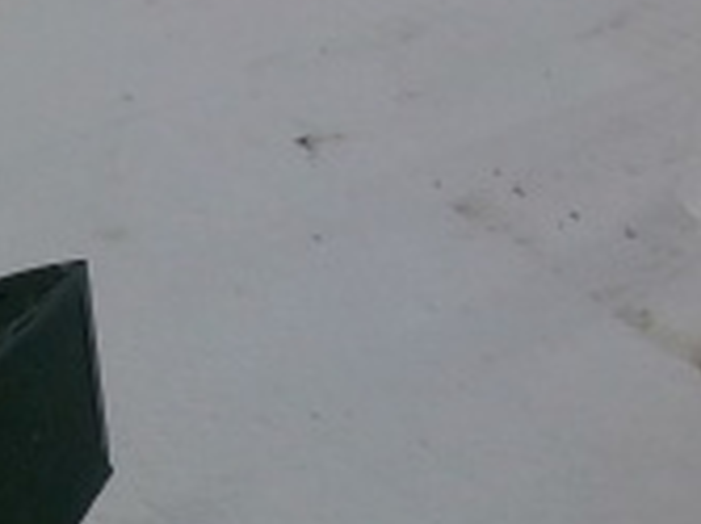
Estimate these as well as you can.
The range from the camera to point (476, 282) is 0.20 meters.
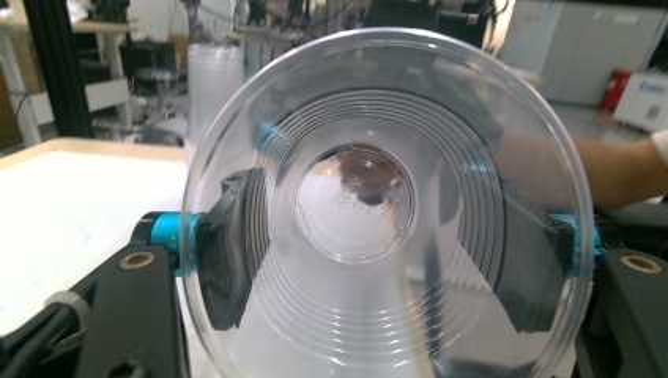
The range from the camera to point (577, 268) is 0.08 meters.
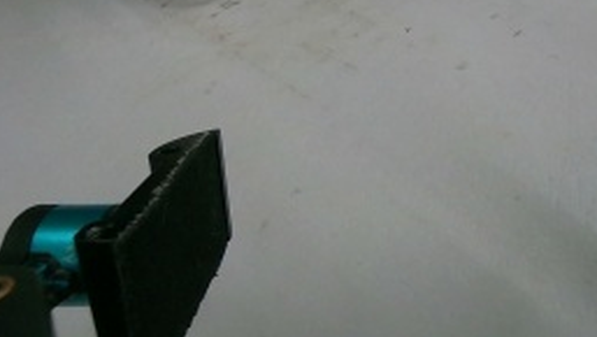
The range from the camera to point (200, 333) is 0.13 meters.
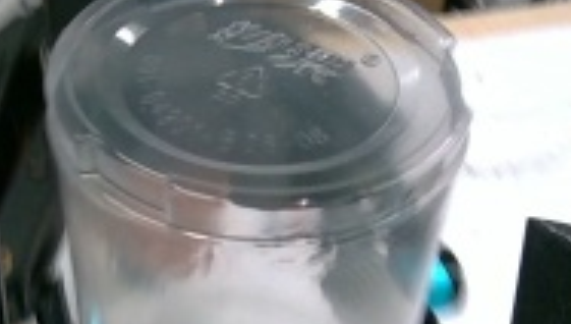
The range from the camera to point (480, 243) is 0.38 meters.
